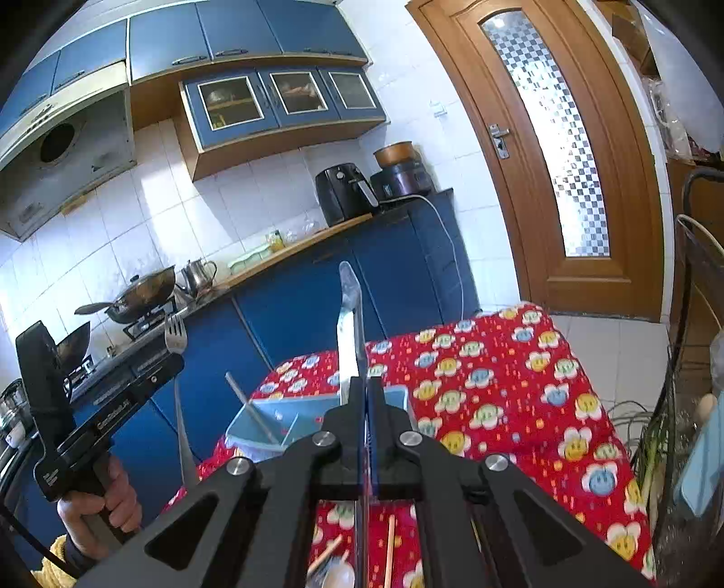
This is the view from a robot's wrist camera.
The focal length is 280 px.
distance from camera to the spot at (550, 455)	208 mm
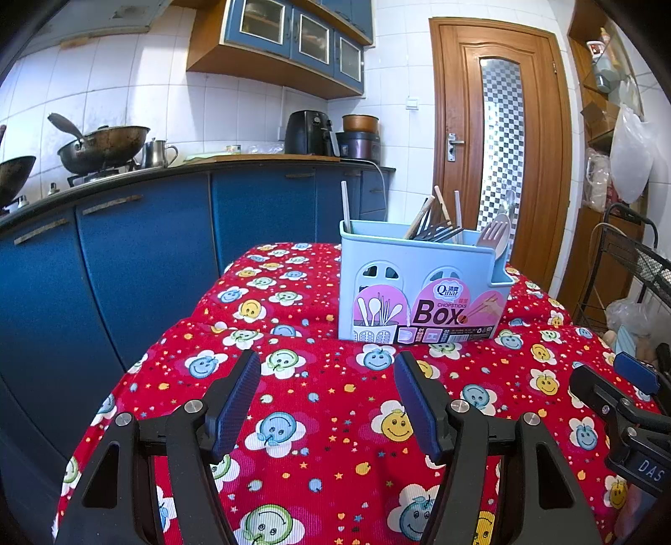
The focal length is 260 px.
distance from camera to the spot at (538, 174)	1006 mm
